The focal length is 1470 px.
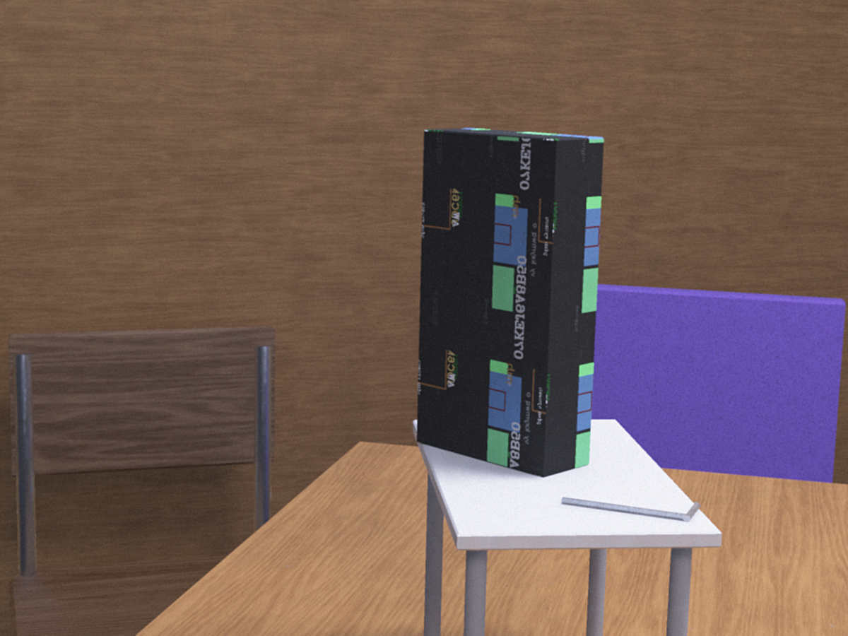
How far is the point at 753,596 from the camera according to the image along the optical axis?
999 millimetres

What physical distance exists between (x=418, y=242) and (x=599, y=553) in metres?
1.881

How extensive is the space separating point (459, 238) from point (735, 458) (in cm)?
138.4

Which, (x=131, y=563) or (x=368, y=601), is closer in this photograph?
(x=368, y=601)

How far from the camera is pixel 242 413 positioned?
241.4 cm

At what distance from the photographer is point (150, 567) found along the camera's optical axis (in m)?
2.397

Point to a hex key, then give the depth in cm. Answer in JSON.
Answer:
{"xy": [632, 509], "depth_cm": 69.1}

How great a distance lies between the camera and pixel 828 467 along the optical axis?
6.689 ft

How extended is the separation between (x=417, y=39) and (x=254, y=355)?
67.1 centimetres

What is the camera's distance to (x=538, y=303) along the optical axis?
0.737 meters

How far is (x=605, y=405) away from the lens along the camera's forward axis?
2101mm

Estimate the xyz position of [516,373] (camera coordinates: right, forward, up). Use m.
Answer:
(0.048, 0.753, -0.028)

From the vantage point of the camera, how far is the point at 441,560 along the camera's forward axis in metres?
0.854

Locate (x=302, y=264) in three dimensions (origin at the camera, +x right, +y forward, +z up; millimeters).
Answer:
(-220, 2661, 97)

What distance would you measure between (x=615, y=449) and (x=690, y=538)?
143mm

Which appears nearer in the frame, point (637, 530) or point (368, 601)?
point (637, 530)

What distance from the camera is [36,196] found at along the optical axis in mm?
2504

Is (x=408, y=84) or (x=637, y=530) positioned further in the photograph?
(x=408, y=84)
